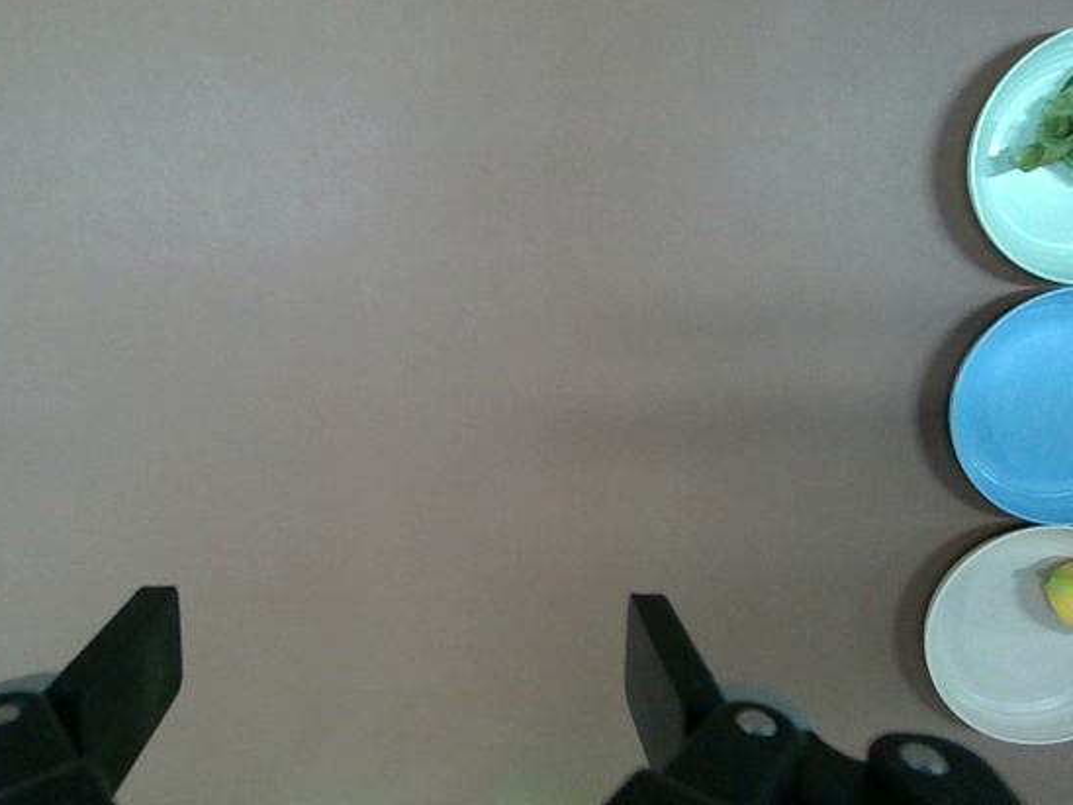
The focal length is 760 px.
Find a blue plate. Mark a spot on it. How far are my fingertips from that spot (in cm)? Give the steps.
Where the fingertips would meet: pixel (404, 630), depth ≈ 16.4 cm
Blue plate: pixel (1015, 382), depth ≈ 62.1 cm
Forward = object depth - fingertip depth = 62.1 - 16.4 = 45.7 cm
Right of the fingertips ≈ 47.5 cm
Down from the fingertips ≈ -3.0 cm
Total distance = sqrt(forward^2 + right^2 + down^2) = sqrt(45.7^2 + 47.5^2 + (-3.0)^2) = 66.0 cm
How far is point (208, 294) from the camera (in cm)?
63.4
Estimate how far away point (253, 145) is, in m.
0.62
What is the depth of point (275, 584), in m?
0.67
